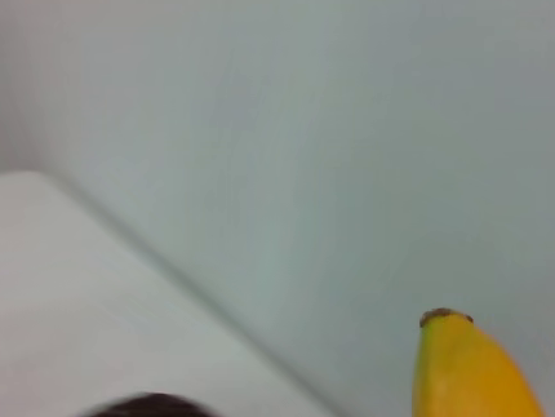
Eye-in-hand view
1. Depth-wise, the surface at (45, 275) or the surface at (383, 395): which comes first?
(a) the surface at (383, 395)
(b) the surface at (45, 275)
a
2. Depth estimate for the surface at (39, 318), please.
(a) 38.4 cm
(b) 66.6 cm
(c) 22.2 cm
b
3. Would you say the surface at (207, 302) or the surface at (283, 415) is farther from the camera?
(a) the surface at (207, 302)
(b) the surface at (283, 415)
a
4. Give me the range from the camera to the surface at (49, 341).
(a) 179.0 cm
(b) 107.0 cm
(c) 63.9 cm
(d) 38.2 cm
c
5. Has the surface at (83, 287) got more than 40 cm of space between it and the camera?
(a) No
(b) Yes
b
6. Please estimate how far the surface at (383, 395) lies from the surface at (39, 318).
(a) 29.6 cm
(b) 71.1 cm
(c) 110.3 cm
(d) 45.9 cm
a
